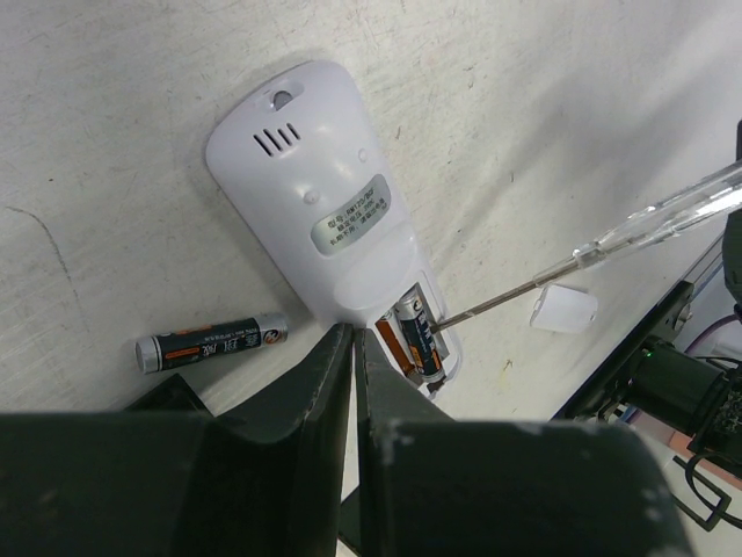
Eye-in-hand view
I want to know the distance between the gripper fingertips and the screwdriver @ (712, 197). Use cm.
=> 11.3 centimetres
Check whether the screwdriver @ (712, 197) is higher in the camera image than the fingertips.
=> yes
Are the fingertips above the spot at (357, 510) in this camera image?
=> yes
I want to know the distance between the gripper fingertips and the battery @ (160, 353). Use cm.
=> 5.8 centimetres
